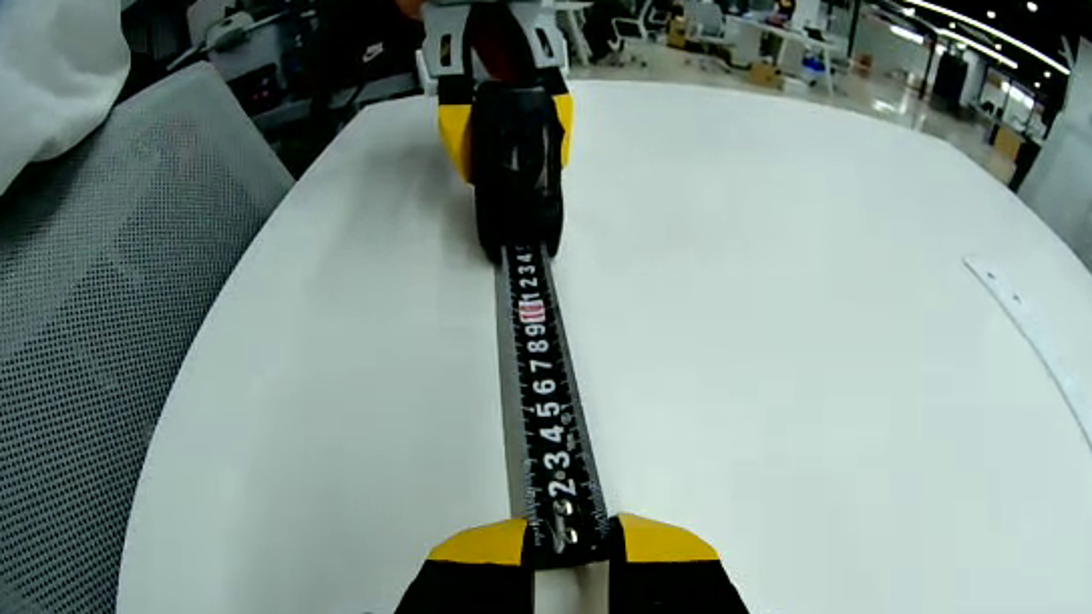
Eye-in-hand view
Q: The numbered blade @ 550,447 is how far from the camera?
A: 13.3cm
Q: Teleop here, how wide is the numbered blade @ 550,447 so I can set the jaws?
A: 2.7cm
